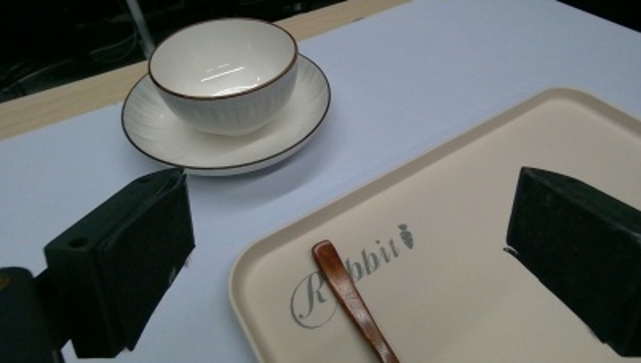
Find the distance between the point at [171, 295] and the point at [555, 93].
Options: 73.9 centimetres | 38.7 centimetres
38.7 centimetres
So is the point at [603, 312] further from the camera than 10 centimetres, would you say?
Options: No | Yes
No
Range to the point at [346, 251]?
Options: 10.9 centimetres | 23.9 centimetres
23.9 centimetres
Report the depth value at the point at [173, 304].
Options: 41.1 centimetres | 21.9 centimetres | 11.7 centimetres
21.9 centimetres
